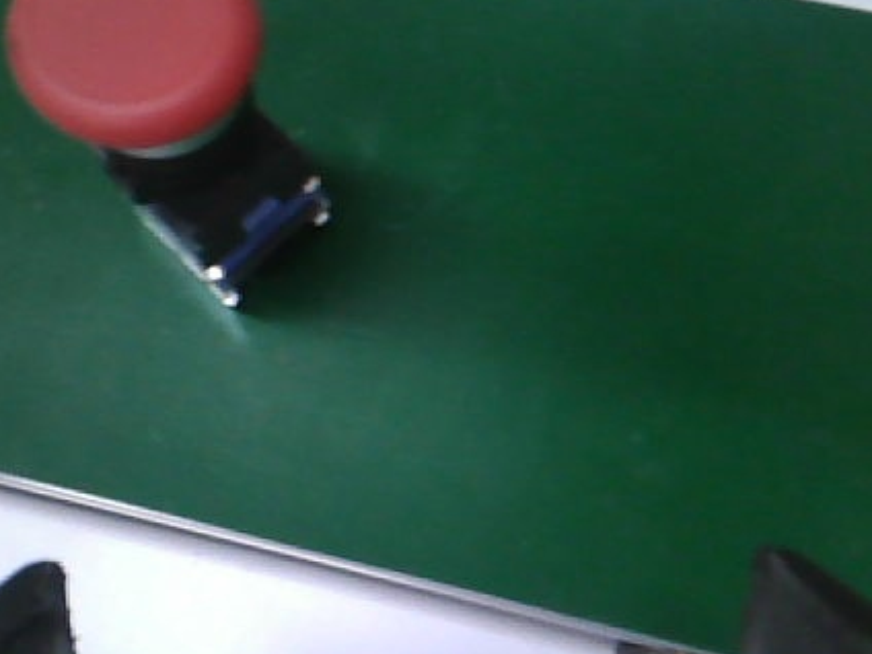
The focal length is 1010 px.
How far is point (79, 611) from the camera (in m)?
0.27
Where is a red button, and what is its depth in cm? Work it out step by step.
Location: (134, 19)
Edges: (7, 32), (262, 32)
Size in pixels = 262 − 7 = 255 px
Physical size ≈ 3.7 cm
Distance = focal length × physical size / size in pixels = 1010 × 3.7 / 255 = 14.7 cm
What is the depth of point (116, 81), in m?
0.15
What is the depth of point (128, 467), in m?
0.21
